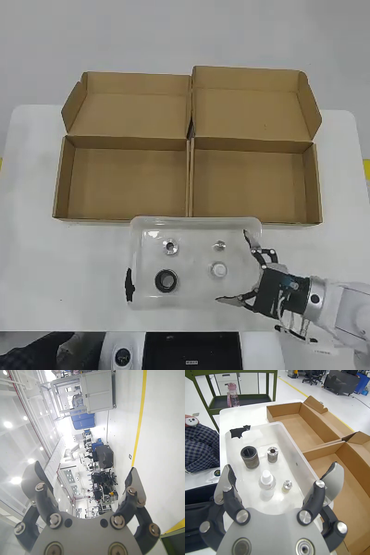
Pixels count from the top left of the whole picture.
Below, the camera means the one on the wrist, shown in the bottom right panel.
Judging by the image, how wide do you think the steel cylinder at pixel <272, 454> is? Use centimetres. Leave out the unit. 3.6
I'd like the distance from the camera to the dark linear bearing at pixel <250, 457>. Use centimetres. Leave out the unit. 25.0
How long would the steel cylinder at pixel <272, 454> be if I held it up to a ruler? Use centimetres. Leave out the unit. 6.1
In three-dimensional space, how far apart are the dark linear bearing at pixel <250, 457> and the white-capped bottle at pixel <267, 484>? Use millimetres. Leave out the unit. 107
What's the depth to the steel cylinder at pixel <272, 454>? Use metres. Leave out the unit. 0.282
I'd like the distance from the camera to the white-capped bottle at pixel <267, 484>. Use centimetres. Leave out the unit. 18.5
